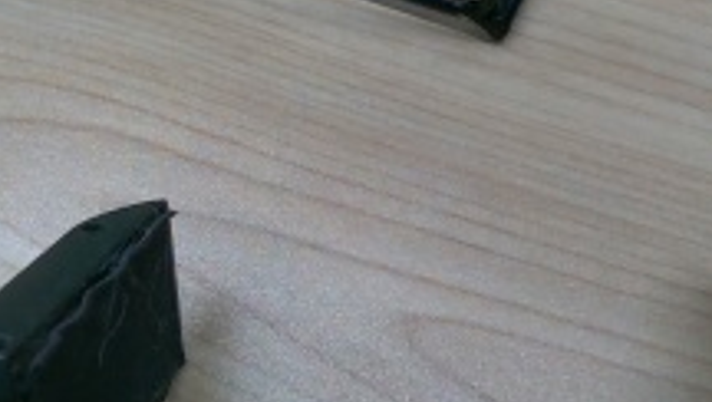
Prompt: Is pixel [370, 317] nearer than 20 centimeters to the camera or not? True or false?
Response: True.

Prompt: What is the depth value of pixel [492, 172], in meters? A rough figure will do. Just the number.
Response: 0.11

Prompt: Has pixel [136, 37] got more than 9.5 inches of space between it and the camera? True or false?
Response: False.

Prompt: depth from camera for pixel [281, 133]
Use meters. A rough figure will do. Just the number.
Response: 0.12

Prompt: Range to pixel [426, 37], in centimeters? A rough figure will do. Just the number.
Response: 13

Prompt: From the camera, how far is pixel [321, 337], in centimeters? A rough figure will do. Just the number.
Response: 10

